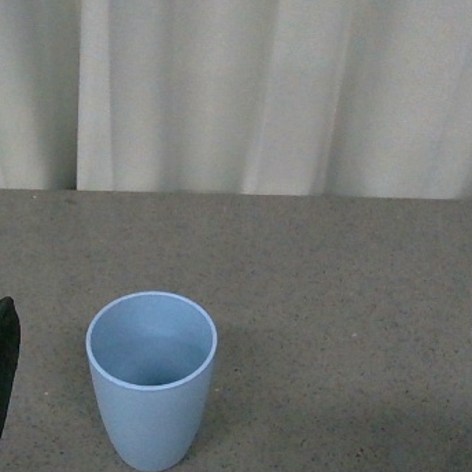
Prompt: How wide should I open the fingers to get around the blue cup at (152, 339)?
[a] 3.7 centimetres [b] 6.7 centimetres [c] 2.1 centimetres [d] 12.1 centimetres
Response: b

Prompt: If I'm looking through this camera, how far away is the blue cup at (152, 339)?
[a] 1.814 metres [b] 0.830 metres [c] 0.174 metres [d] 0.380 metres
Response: d

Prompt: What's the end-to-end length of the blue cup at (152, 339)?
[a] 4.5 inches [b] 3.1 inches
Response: a

